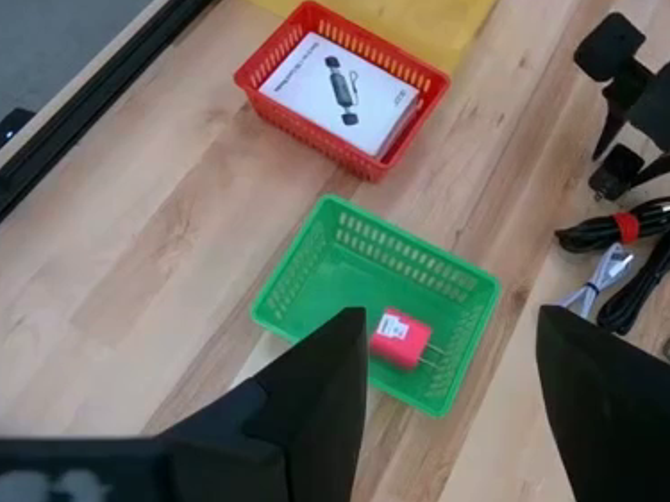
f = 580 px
The lateral shift required before the jaws line up with the green bin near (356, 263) is 5 cm left.
For the fingertips to be even with the green bin, the arm must advance 35 cm.
